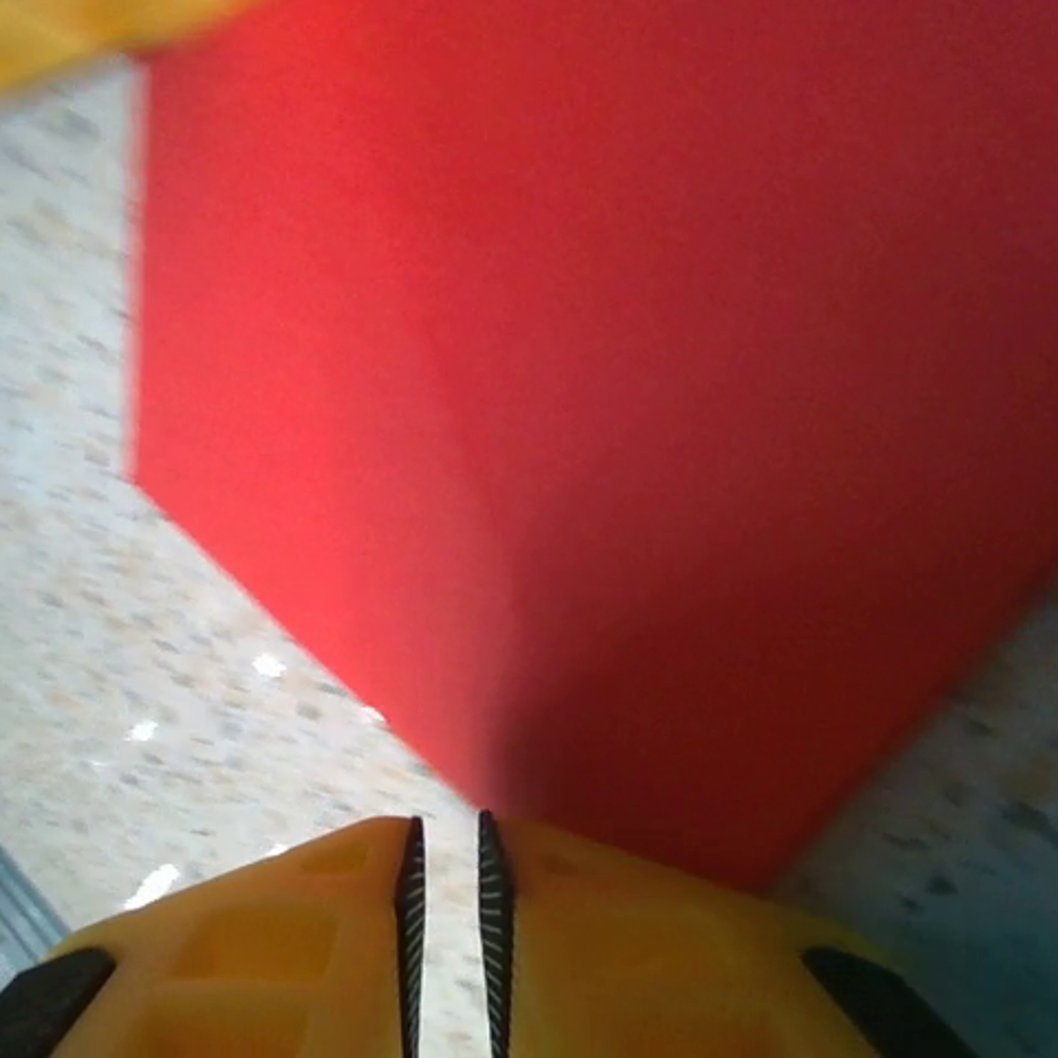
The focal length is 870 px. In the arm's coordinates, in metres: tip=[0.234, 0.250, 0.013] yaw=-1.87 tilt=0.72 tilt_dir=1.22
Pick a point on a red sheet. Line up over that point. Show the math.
Red sheet: pixel (644, 373)
Spot straight below the gripper: (495, 821)
Error right in the image ≈ 0.015 m
Error up in the image ≈ 0.054 m
Image right, in the arm's axes = (cos(yaw), sin(yaw)) = (cos(-1.87), sin(-1.87)) = (-0.295, -0.956)
Image up, in the arm's axes = (-sin(yaw), cos(yaw)) = (0.956, -0.295)
Move = error right × image right + error up × image up = 0.015 × (-0.295, -0.956) + 0.054 × (0.956, -0.295) = (0.047, -0.030) m
Target = tip + move = (0.234, 0.250) + (0.047, -0.030) = (0.281, 0.220) m
Distance to move = √(0.047² + (-0.030)²) = 0.056 m
Lined up to begin with (within 0.02 m)? 0.056 ≥ 0.02, so no
